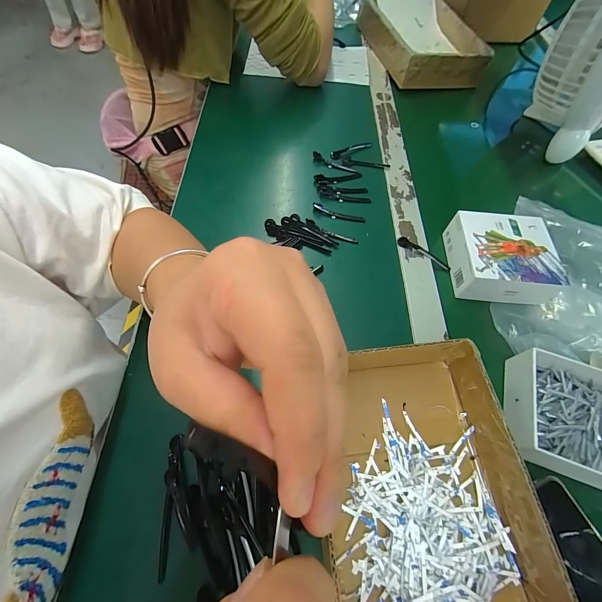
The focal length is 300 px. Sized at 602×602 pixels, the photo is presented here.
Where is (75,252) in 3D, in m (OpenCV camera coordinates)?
(-0.165, -0.036, 0.222)

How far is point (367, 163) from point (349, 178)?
0.050m

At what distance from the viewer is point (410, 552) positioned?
230 millimetres

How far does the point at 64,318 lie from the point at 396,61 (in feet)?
2.237

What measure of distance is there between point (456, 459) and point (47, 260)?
36.1 centimetres

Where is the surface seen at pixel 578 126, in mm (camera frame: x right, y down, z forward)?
(417, -263, 456)

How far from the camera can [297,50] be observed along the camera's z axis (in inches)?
19.27

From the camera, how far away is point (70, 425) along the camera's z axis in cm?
20.3

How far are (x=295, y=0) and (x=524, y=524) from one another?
674 mm

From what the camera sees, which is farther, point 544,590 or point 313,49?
point 313,49

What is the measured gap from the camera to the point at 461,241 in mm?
362

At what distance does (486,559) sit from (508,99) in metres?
0.996

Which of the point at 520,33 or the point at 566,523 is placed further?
the point at 520,33

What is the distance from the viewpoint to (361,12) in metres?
0.652

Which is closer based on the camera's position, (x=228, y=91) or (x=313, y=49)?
(x=313, y=49)

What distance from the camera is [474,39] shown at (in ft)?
1.881

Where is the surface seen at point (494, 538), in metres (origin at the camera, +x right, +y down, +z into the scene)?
(0.155, 0.190, 0.243)

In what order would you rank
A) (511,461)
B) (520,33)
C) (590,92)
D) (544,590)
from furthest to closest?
(520,33) > (590,92) > (511,461) > (544,590)

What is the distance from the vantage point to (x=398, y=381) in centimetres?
30.5

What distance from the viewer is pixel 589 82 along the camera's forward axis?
1.369ft

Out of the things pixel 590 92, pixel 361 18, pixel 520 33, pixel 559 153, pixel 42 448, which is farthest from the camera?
pixel 520 33

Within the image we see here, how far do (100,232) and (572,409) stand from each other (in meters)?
0.449

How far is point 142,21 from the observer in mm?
451
